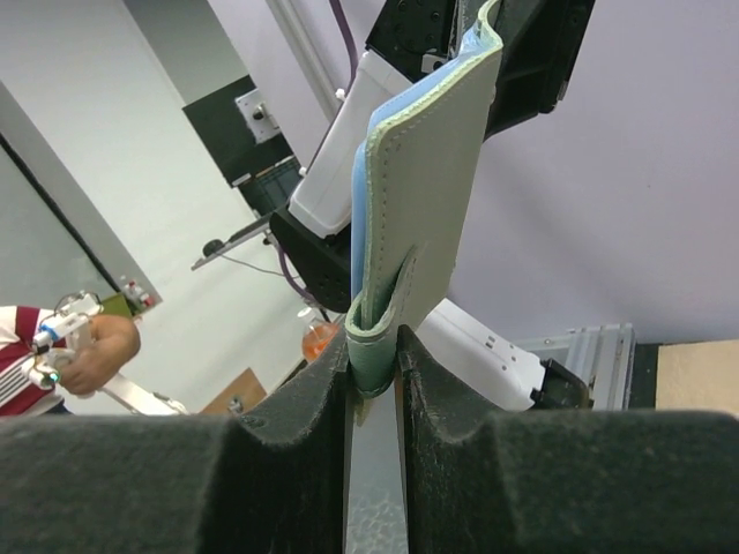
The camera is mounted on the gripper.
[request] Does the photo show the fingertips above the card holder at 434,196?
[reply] No.
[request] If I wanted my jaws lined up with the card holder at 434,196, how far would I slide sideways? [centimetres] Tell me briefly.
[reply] Approximately 1.9cm to the right.
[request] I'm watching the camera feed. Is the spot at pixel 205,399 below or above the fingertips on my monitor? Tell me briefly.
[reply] The spot at pixel 205,399 appears below the fingertips in the 2D image.
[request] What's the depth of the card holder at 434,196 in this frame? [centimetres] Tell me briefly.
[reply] Looks like 13.8cm.
